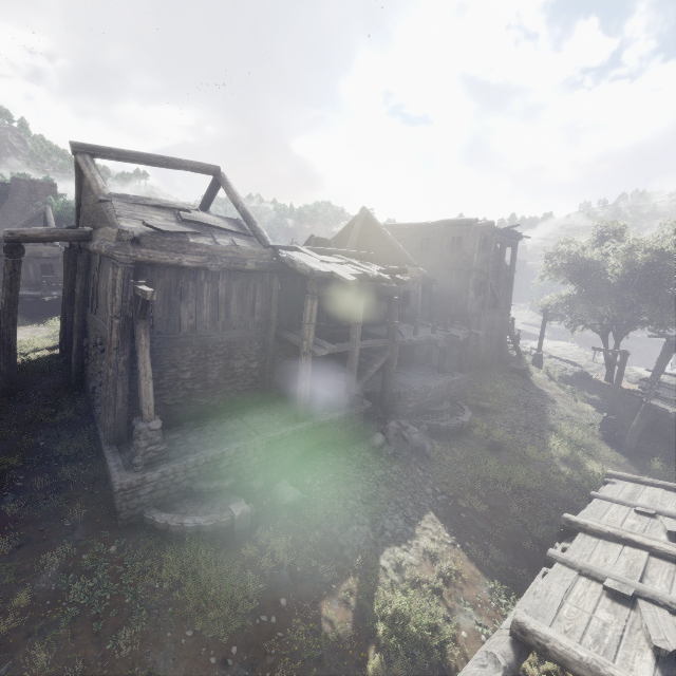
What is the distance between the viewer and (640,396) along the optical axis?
56.7ft

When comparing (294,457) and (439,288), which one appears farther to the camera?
(439,288)

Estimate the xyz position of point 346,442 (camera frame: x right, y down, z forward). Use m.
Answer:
(0.34, 3.96, 12.88)

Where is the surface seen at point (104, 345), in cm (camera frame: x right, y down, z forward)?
(-721, 24, 1041)

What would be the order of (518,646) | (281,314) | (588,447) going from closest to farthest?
(518,646)
(281,314)
(588,447)

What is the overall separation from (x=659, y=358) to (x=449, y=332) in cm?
1625

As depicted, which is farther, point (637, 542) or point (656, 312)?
point (656, 312)

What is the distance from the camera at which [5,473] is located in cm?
901

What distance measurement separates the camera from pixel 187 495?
9211mm

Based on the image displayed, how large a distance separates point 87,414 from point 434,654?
40.7ft

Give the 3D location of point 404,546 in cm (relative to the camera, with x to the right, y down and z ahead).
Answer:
(185, 584, 946)

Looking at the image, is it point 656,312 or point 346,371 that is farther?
point 656,312

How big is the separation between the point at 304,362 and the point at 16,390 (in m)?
10.4

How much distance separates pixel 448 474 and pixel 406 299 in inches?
377

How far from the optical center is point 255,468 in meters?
10.5

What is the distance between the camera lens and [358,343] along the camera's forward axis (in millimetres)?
13078

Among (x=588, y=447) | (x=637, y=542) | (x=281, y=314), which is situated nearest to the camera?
(x=637, y=542)

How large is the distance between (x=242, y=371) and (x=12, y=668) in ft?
27.0

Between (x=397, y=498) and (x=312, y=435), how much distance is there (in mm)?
3472

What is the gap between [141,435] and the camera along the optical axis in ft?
28.1

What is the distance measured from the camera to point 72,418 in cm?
1148

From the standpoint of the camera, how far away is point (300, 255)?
496 inches

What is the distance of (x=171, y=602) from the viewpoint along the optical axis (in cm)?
704
